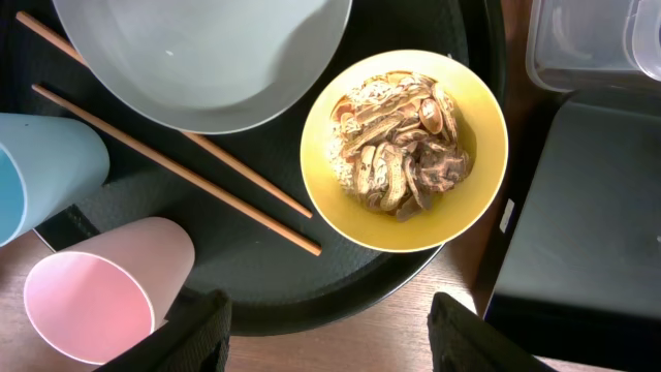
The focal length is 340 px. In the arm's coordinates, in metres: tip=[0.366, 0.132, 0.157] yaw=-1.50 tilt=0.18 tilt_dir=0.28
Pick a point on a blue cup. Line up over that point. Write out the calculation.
Blue cup: at (54, 153)
Going straight down, the gripper lands at: (336, 185)
Offset right in the image: about -0.169 m
Offset up in the image: about 0.027 m
Image right, in the arm's axes = (cos(yaw), sin(yaw)) = (cos(-1.50), sin(-1.50)) = (0.071, -0.997)
Image up, in the arm's axes = (-sin(yaw), cos(yaw)) = (0.997, 0.071)
Move = offset right * image right + offset up * image up = -0.169 * (0.071, -0.997) + 0.027 * (0.997, 0.071) = (0.015, 0.170) m
Target = tip + move = (0.366, 0.132) + (0.015, 0.170) = (0.381, 0.302) m
Length of the move = sqrt(0.015^2 + 0.170^2) = 0.171 m
Lined up before the move (within 0.02 m)? 0.171 >= 0.02, so no
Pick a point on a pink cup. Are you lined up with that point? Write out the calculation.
Pink cup: at (101, 287)
Going straight down, the gripper lands at: (336, 185)
Offset right in the image: about -0.154 m
Offset up in the image: about -0.062 m
Image right, in the arm's axes = (cos(yaw), sin(yaw)) = (cos(-1.50), sin(-1.50)) = (0.071, -0.997)
Image up, in the arm's axes = (-sin(yaw), cos(yaw)) = (0.997, 0.071)
Move = offset right * image right + offset up * image up = -0.154 * (0.071, -0.997) + (-0.062) * (0.997, 0.071) = (-0.073, 0.149) m
Target = tip + move = (0.366, 0.132) + (-0.073, 0.149) = (0.293, 0.281) m
Length of the move = sqrt((-0.073)^2 + 0.149^2) = 0.166 m
Lined up (within 0.02 m)? 0.166 >= 0.02, so no
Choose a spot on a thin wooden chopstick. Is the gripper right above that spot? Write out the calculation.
Thin wooden chopstick: at (122, 137)
Going straight down, the gripper lands at: (336, 185)
Offset right in the image: about -0.159 m
Offset up in the image: about 0.030 m
Image right, in the arm's axes = (cos(yaw), sin(yaw)) = (cos(-1.50), sin(-1.50)) = (0.071, -0.997)
Image up, in the arm's axes = (-sin(yaw), cos(yaw)) = (0.997, 0.071)
Move = offset right * image right + offset up * image up = -0.159 * (0.071, -0.997) + 0.030 * (0.997, 0.071) = (0.019, 0.161) m
Target = tip + move = (0.366, 0.132) + (0.019, 0.161) = (0.385, 0.293) m
Length of the move = sqrt(0.019^2 + 0.161^2) = 0.162 m
Lined up (within 0.02 m)? 0.162 >= 0.02, so no
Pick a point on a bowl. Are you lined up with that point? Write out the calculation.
Bowl: at (368, 227)
Going straight down, the gripper lands at: (336, 185)
Offset right in the image: about 0.021 m
Offset up in the image: about -0.027 m
Image right, in the arm's axes = (cos(yaw), sin(yaw)) = (cos(-1.50), sin(-1.50)) = (0.071, -0.997)
Image up, in the arm's axes = (-sin(yaw), cos(yaw)) = (0.997, 0.071)
Move = offset right * image right + offset up * image up = 0.021 * (0.071, -0.997) + (-0.027) * (0.997, 0.071) = (-0.025, -0.023) m
Target = tip + move = (0.366, 0.132) + (-0.025, -0.023) = (0.341, 0.109) m
Length of the move = sqrt((-0.025)^2 + (-0.023)^2) = 0.034 m
Lined up (within 0.02 m)? 0.034 >= 0.02, so no
